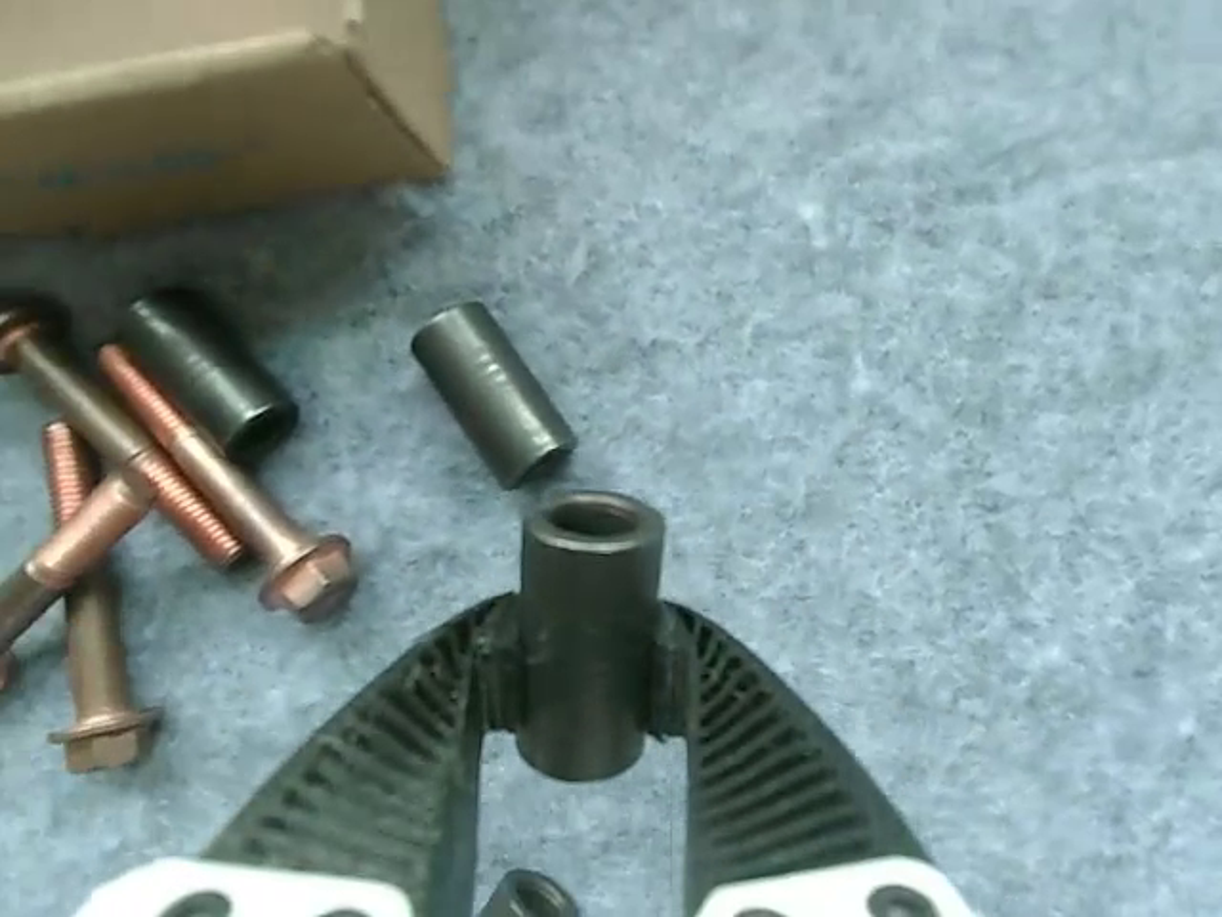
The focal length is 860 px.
### I'd like to know the width of the black sleeve located at x=587, y=610.
About 1.7 centimetres across.

### How long is the black sleeve located at x=587, y=610?
I make the black sleeve located at x=587, y=610 about 3.8 centimetres.

